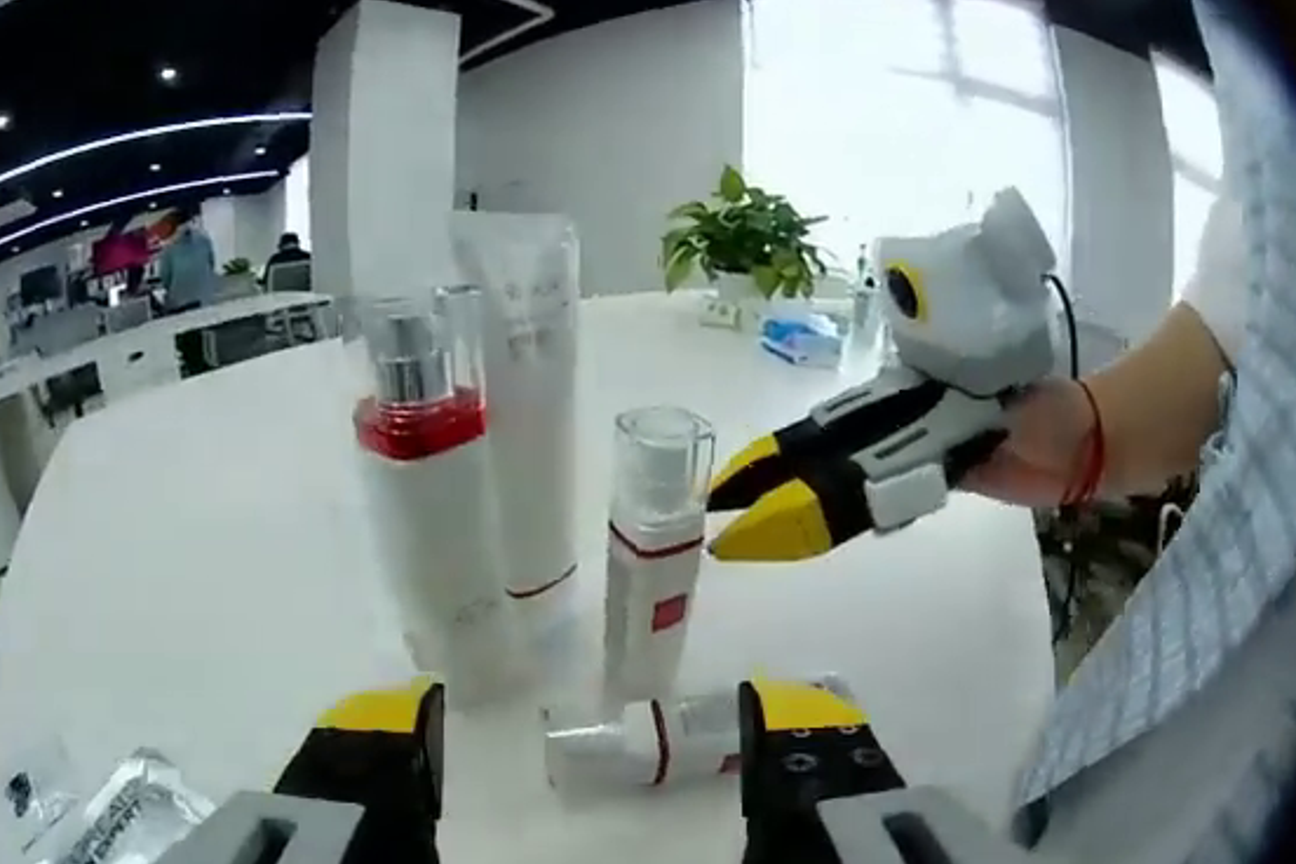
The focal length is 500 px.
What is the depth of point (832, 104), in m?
1.717
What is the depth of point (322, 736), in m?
0.074
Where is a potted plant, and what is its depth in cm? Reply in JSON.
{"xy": [745, 233], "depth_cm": 98.8}
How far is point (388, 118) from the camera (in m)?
2.143
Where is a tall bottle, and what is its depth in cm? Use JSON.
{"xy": [423, 414], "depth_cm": 14.2}
